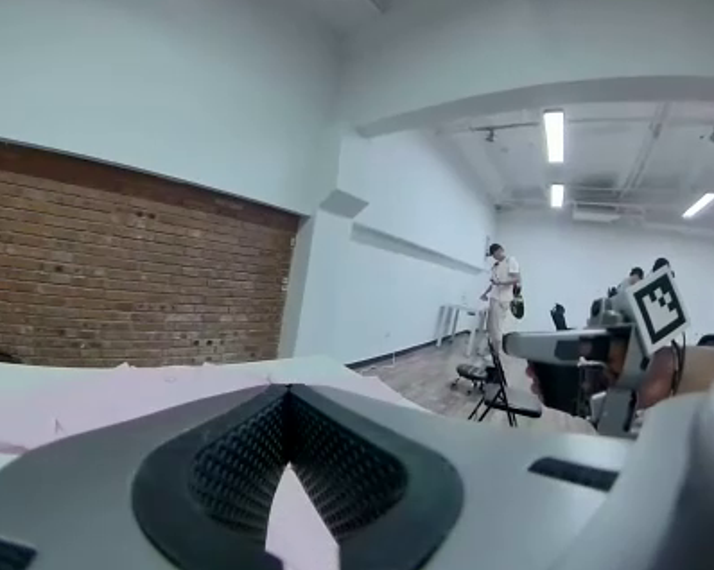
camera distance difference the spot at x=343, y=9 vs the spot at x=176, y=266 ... 0.23 m
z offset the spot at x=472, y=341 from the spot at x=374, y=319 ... 1.43 m
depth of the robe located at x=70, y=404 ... 0.30 m
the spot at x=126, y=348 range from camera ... 1.17 m
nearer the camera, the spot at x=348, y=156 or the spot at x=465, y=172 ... The spot at x=348, y=156
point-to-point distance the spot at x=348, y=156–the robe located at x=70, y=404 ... 1.98 m
